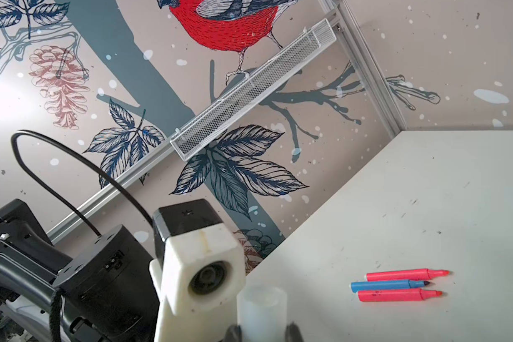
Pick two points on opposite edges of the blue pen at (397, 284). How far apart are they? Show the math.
True size: about 11.5 cm
Edge pixels: (351, 287), (429, 282)
Size in pixels = sqrt((429 - 351)^2 + (287 - 282)^2) = 78 px
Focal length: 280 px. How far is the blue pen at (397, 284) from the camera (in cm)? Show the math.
Depth = focal length * true size / size in pixels = 280 * 11.5 / 78 = 41.3 cm
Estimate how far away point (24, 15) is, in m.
0.588
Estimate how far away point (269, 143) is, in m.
0.769
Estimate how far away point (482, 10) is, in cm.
50.0
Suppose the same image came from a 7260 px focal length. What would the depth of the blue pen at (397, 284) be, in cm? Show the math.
Depth = focal length * true size / size in pixels = 7260 * 11.5 / 78 = 1070.4 cm
